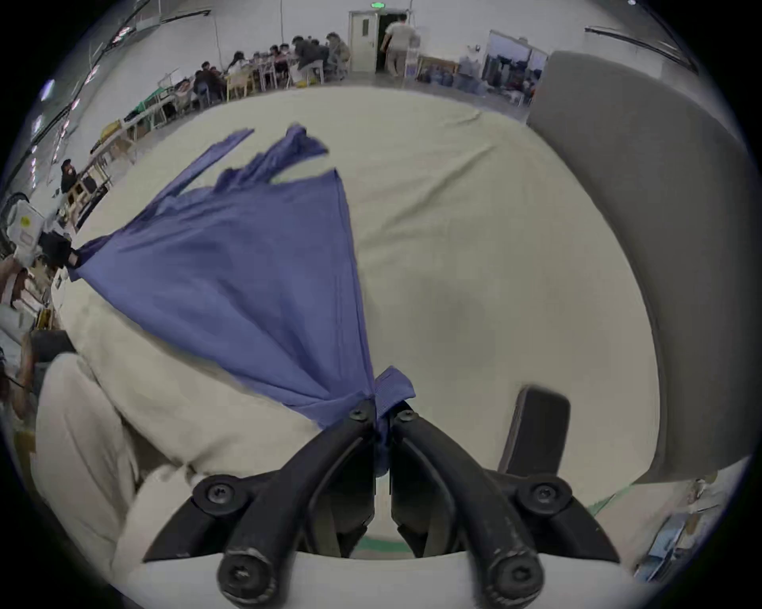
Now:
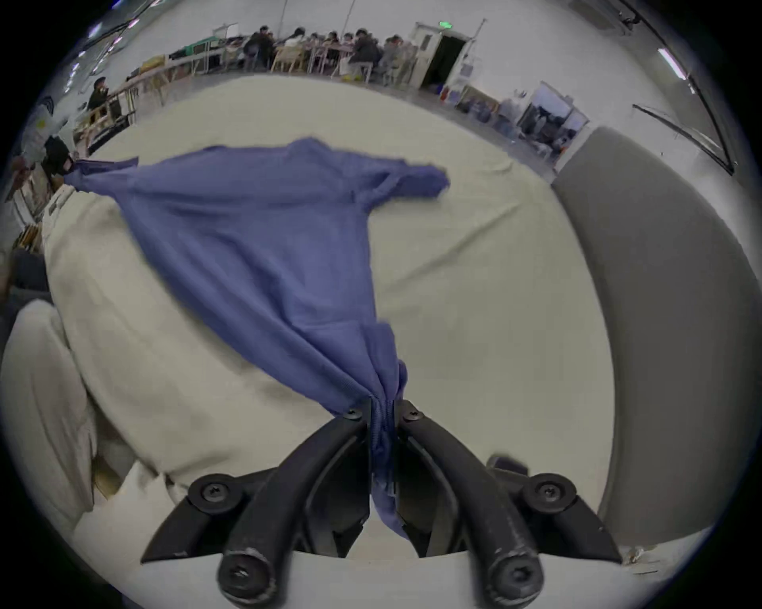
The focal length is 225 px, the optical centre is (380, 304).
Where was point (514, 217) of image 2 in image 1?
[491, 155]
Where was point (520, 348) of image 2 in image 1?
[526, 269]
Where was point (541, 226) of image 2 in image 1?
[523, 159]
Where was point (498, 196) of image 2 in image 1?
[470, 142]
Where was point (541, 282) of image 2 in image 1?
[535, 207]
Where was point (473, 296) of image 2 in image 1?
[461, 230]
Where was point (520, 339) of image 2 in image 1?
[524, 261]
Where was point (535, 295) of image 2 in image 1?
[531, 218]
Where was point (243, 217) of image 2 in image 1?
[231, 223]
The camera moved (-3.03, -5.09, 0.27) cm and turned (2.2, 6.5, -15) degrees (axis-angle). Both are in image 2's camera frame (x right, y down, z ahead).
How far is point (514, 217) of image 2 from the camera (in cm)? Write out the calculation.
In image 1: (491, 155)
Lens distortion: too large to triangulate
Depth by eye ≈ 46.4 cm
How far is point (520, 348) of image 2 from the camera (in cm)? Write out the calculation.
In image 1: (526, 269)
Lens distortion: too large to triangulate
Depth by eye ≈ 28.1 cm
